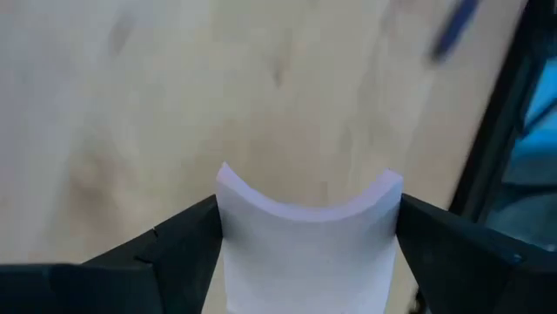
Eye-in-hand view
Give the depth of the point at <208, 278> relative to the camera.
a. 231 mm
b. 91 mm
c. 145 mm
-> b.
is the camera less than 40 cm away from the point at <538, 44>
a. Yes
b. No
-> a.
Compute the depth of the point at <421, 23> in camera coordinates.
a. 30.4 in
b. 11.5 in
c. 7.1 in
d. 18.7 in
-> c.
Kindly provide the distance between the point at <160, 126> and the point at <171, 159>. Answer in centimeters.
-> 1.9 cm.
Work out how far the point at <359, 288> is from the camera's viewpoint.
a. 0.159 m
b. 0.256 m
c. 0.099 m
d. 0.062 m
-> c.
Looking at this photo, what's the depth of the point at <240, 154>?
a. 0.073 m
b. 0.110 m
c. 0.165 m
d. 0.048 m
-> c.
